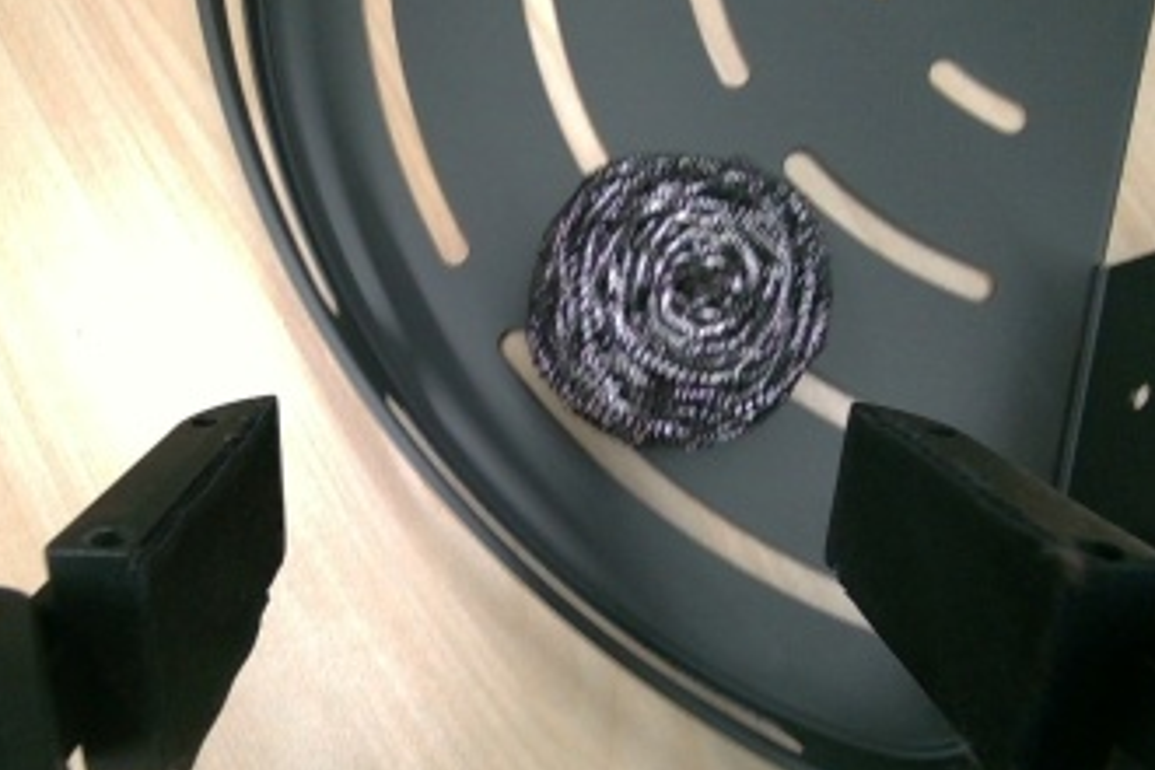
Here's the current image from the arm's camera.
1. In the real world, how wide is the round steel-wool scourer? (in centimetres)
5.7
